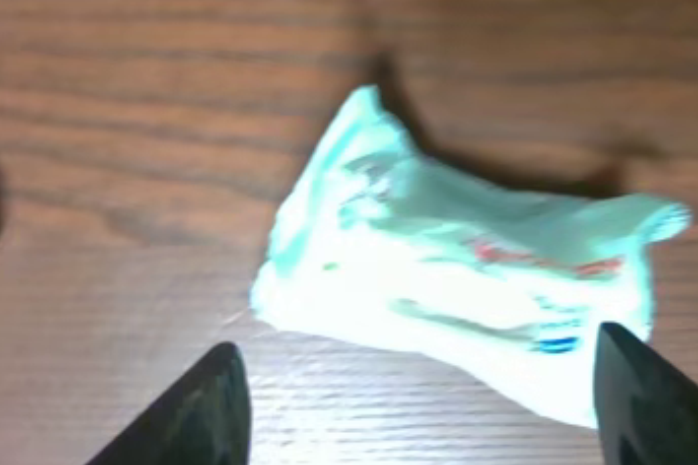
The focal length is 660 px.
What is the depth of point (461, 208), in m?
0.192
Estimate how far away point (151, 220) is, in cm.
21.6
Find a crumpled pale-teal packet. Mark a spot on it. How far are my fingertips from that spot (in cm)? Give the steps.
Where the fingertips would meet: pixel (402, 395), depth ≈ 9.5 cm
Crumpled pale-teal packet: pixel (459, 258), depth ≈ 18.0 cm
Forward = object depth − fingertip depth = 18.0 − 9.5 = 8.5 cm
Right of the fingertips ≈ 1.5 cm
Down from the fingertips ≈ -0.6 cm
Total distance = √(forward² + right² + down²) = √(8.5² + 1.5² + (-0.6)²) = 8.7 cm
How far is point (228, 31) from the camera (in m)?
0.213
